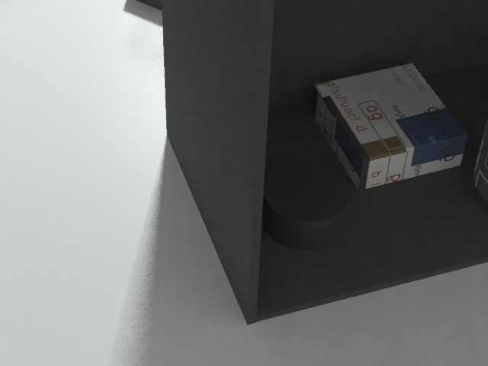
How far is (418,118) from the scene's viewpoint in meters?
0.65

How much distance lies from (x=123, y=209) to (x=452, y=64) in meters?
0.26

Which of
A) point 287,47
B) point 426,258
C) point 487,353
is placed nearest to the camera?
point 487,353

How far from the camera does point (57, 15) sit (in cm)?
77.4

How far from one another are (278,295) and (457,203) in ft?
0.45

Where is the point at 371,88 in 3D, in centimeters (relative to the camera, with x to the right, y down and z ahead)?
(8.4, -6.2, 67.2)

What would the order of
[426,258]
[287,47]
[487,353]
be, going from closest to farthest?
1. [487,353]
2. [426,258]
3. [287,47]

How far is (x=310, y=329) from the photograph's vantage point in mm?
572

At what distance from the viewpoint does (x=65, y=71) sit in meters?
0.73

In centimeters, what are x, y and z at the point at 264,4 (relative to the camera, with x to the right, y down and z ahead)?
(0.8, -7.4, 42.0)

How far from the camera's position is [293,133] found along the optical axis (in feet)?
2.23

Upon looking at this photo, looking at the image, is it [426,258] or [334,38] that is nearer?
[426,258]

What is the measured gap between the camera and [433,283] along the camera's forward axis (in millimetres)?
598

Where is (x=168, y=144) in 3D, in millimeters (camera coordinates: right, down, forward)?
(-50, -25, 676)

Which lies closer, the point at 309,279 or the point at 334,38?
the point at 309,279

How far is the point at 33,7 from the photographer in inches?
30.76

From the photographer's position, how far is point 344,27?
26.34 inches

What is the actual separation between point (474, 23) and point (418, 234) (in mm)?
175

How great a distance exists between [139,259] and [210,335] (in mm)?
69

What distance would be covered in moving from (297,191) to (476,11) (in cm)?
20.0

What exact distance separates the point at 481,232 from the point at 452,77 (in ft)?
0.49

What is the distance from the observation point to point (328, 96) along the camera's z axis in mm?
665

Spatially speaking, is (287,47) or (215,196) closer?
(215,196)
